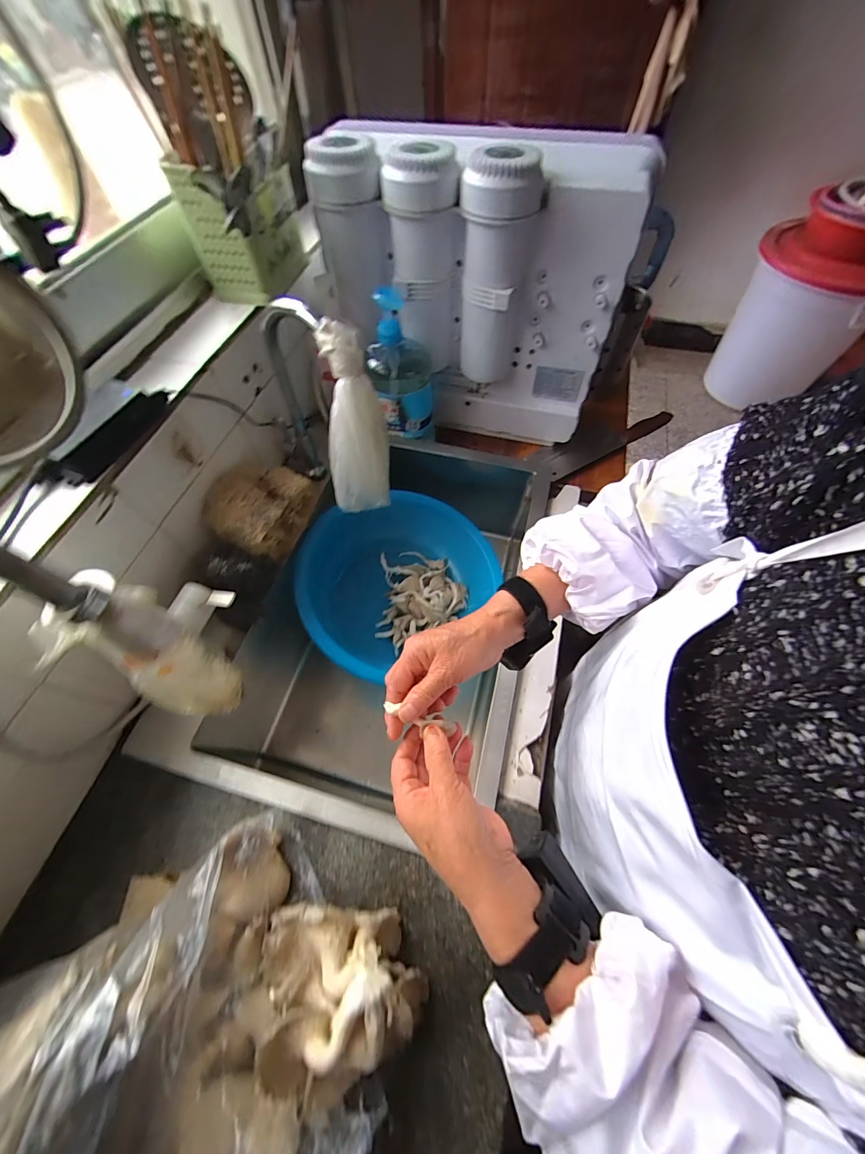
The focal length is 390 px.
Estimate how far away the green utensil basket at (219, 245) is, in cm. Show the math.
Edge pixels: (163, 161), (289, 290)
Physical span ≈ 24.6 cm
Apparent span = √((289 - 163)² + (290 - 161)²) = 180 px
Depth = focal length × physical span / apparent span = 390 × 24.6 / 180 = 53.3 cm
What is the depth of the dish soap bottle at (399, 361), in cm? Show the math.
Edge pixels: (374, 293), (425, 436)
Physical span ≈ 24.7 cm
Apparent span = √((425 - 374)² + (436 - 293)²) = 152 px
Depth = focal length × physical span / apparent span = 390 × 24.7 / 152 = 63.4 cm
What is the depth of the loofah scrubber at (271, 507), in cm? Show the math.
Edge pixels: (210, 487), (306, 526)
Physical span ≈ 15.3 cm
Apparent span = √((306 - 210)² + (526 - 487)²) = 104 px
Depth = focal length × physical span / apparent span = 390 × 15.3 / 104 = 57.4 cm
